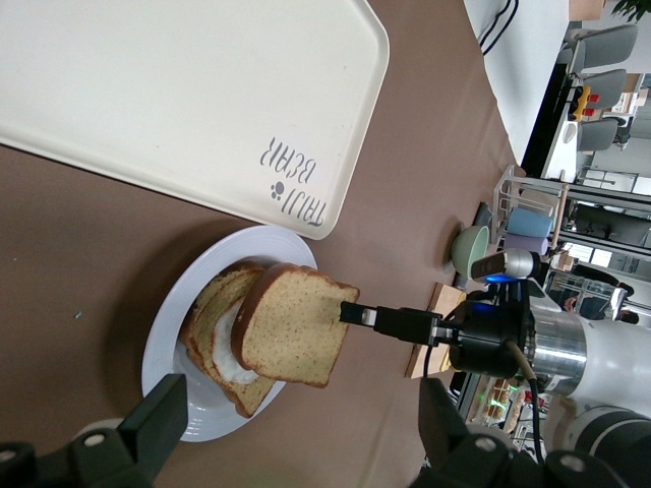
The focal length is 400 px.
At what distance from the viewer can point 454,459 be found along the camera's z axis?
100mm

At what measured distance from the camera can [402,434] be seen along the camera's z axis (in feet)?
3.410

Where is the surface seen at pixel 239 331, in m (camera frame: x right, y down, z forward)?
(-0.077, 0.072, 0.339)

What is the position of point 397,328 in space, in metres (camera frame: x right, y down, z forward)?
(0.066, 0.077, 0.378)

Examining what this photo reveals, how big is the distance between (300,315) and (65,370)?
189mm

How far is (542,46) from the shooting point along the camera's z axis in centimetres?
113.8

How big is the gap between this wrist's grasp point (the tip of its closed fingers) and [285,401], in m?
0.400

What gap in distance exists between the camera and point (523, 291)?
0.387 metres

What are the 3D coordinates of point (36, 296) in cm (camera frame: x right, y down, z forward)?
(-19.2, 3.1, 25.6)

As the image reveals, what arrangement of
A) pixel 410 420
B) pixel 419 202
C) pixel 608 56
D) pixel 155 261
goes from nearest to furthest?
pixel 155 261
pixel 419 202
pixel 410 420
pixel 608 56

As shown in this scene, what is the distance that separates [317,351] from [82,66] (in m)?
0.299

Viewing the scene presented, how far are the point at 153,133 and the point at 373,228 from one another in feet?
1.239

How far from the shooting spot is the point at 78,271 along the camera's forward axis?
0.274 metres

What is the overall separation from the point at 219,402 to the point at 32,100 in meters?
0.297

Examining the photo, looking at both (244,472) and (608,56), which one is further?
(608,56)

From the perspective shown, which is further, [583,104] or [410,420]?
[583,104]

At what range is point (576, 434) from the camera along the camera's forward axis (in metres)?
0.369

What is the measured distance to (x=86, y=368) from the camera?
0.296m

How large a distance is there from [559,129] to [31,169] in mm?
2082

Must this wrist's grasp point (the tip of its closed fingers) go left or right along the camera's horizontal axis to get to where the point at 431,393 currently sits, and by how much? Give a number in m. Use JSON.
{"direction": "right", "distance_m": 0.046}

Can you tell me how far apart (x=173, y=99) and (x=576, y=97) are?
2.084 m

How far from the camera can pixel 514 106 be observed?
106.6 cm

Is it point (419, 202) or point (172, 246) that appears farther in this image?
point (419, 202)

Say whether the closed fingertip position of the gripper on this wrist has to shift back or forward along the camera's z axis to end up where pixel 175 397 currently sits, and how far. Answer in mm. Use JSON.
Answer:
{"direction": "back", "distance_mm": 25}

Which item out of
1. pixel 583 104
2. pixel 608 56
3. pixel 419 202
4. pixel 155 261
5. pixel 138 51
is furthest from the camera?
pixel 608 56

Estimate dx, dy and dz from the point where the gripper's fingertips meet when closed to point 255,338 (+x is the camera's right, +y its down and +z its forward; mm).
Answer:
(-53, 15, 177)

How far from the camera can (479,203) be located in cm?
103.7
